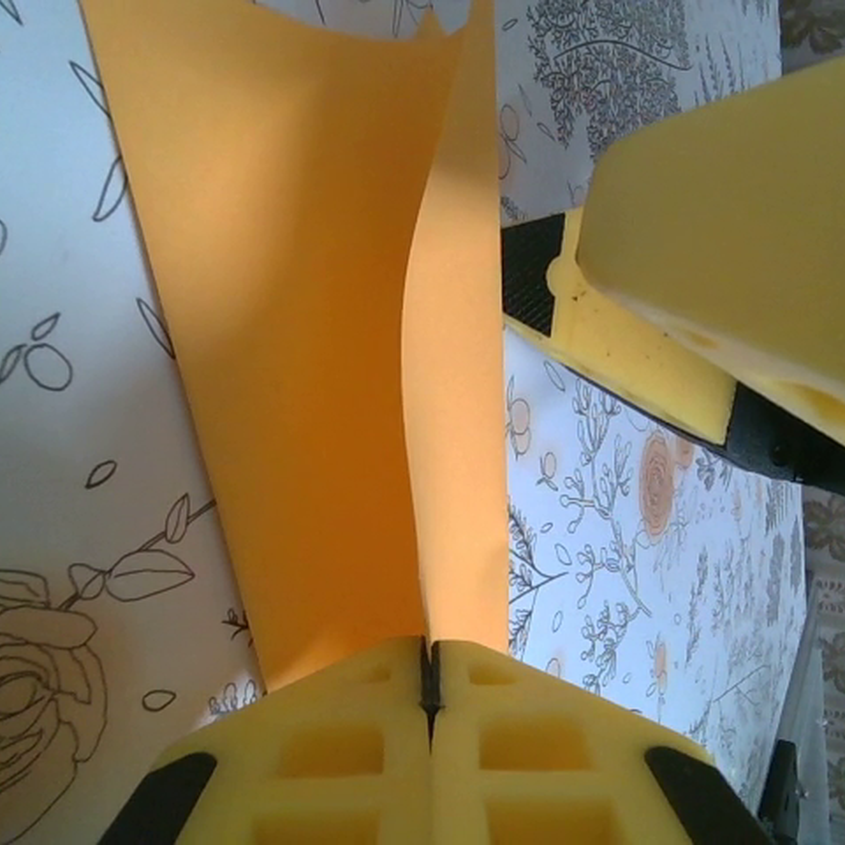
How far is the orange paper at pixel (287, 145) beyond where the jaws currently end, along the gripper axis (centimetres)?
The orange paper at pixel (287, 145) is 2.9 centimetres ahead.
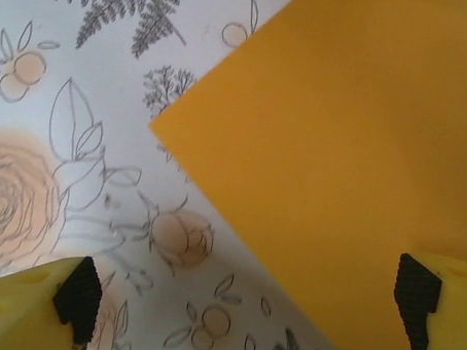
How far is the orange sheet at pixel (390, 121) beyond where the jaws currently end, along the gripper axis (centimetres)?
The orange sheet is 2.2 centimetres ahead.
